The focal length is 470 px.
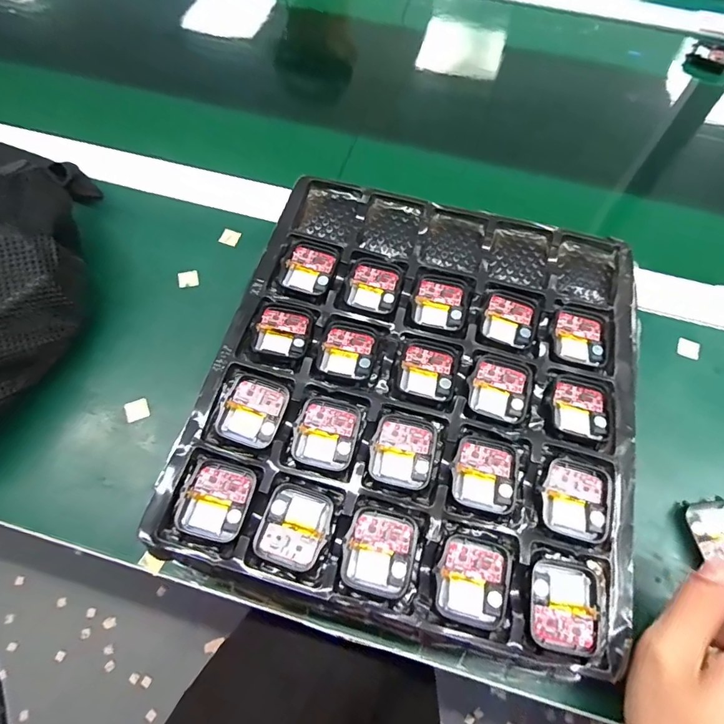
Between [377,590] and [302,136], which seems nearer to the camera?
[377,590]

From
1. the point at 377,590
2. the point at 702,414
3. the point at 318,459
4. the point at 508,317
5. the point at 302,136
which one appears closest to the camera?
the point at 377,590

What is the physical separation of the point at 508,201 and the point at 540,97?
0.184 metres

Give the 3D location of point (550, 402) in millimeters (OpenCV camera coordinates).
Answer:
(119, 26, 295)

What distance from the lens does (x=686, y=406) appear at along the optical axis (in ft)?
1.195

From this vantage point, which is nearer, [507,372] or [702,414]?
[507,372]

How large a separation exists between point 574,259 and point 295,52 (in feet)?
3.494

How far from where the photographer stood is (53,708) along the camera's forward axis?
0.826 metres

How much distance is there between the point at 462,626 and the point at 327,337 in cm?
18.5

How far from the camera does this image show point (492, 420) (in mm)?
292

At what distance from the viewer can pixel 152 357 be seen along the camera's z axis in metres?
0.385

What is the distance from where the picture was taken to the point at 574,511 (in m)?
0.265

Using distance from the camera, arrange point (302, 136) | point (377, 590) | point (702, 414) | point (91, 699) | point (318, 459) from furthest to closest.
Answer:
point (302, 136) → point (91, 699) → point (702, 414) → point (318, 459) → point (377, 590)

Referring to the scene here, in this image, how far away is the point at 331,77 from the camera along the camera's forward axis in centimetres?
117.5

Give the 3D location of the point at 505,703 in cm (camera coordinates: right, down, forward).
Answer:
(26.5, 63.0, 85.8)

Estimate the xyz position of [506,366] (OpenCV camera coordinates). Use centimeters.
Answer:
(9.5, 0.3, 30.7)

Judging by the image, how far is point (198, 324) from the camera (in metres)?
0.406

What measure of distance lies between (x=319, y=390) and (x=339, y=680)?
0.860 ft

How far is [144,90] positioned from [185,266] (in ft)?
2.983

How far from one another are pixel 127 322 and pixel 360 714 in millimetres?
367

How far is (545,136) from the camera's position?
0.897 metres

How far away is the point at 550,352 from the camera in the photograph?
31.3cm

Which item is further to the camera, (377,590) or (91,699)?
(91,699)
